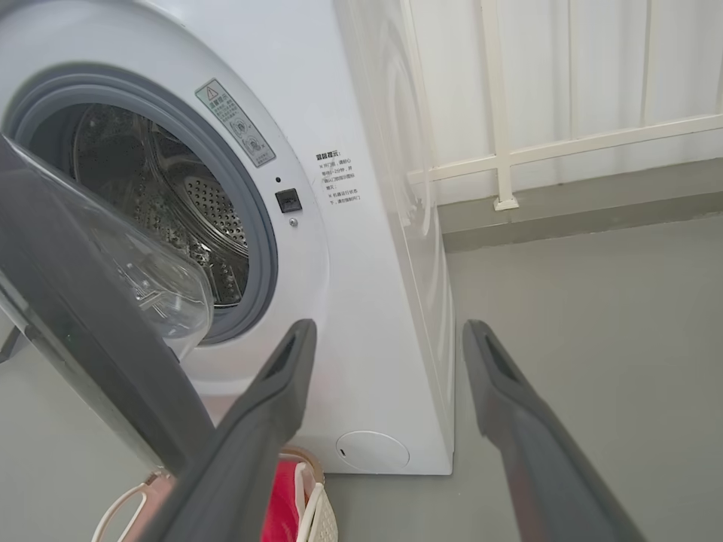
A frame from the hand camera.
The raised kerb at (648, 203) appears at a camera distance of 94.2 cm.
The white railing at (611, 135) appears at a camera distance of 94.6 cm.
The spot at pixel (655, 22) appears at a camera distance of 81.5 cm.
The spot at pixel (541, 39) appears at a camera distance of 88.6 cm.
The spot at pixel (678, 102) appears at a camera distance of 89.2 cm.
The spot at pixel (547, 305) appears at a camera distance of 77.3 cm.
